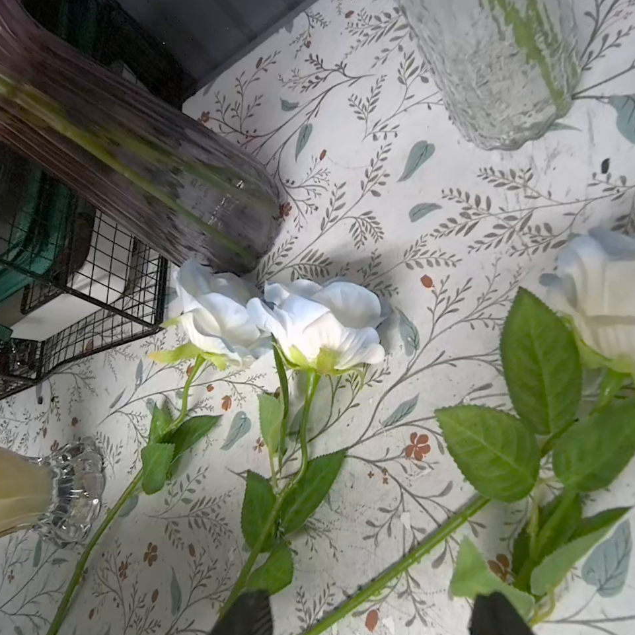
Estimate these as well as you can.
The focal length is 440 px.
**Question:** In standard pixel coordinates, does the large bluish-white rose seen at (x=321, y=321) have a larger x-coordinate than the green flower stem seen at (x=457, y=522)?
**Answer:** no

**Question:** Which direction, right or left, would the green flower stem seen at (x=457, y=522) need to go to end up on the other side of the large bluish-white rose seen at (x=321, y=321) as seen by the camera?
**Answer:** left

